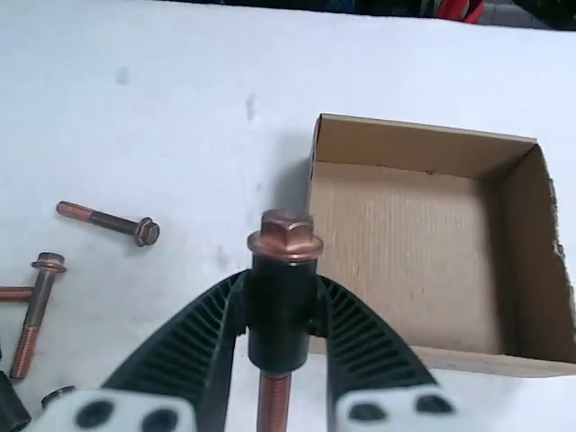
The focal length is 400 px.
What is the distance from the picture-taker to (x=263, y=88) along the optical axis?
33.4cm

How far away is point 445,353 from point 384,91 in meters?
0.219

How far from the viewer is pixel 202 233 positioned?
276 mm

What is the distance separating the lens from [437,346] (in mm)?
252

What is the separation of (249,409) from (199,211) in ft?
0.429

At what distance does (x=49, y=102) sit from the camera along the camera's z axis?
32.0 centimetres

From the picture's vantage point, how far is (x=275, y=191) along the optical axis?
29.3cm

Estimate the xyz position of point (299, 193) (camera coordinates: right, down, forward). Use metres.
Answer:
(0.002, -0.016, 0.293)

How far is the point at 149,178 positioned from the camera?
0.960ft

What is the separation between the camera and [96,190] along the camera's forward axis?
287 millimetres

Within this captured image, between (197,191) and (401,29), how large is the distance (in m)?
0.242

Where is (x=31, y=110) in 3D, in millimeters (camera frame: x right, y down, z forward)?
(-205, -83, 316)

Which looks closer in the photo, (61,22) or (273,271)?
(273,271)

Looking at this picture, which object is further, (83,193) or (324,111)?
(324,111)

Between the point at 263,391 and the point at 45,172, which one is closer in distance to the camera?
the point at 263,391

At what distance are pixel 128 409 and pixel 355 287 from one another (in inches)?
8.00

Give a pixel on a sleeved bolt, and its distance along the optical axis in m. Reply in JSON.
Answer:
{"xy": [286, 236], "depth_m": 0.113}

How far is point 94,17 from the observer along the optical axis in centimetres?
36.4
